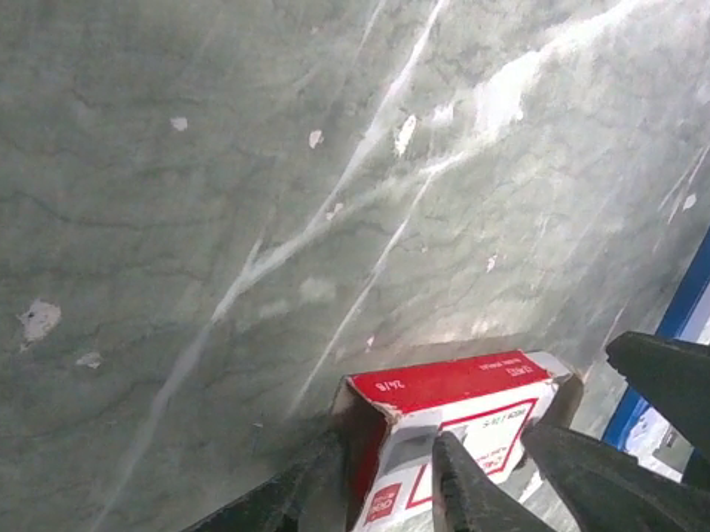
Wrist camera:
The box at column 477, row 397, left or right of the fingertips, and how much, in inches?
right: 0.9

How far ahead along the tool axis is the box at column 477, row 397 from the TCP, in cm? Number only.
1.2

